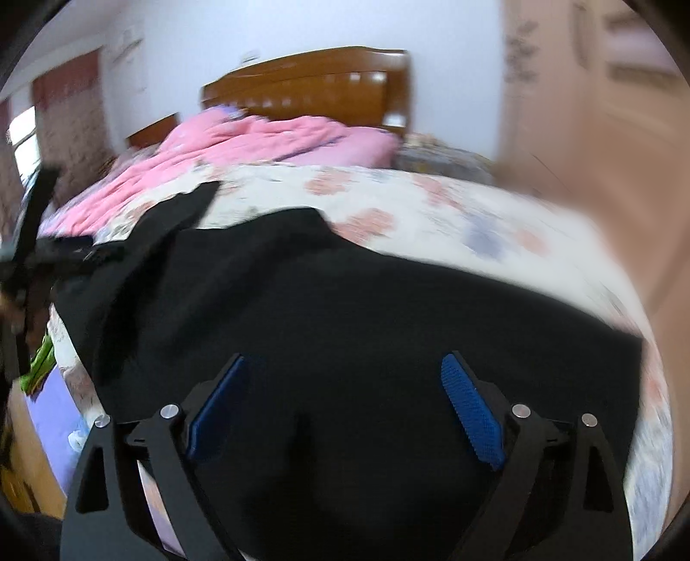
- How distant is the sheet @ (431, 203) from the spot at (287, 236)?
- 22.1 centimeters
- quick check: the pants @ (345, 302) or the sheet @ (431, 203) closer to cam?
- the pants
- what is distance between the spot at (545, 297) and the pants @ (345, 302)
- 18.6 centimeters
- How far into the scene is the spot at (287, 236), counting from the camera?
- 27.4 centimeters
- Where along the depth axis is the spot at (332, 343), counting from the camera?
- 19.4 centimeters
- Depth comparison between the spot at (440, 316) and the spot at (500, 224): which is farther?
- the spot at (500, 224)
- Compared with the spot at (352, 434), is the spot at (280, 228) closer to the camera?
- nope
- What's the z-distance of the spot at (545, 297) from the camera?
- 19.5 centimeters
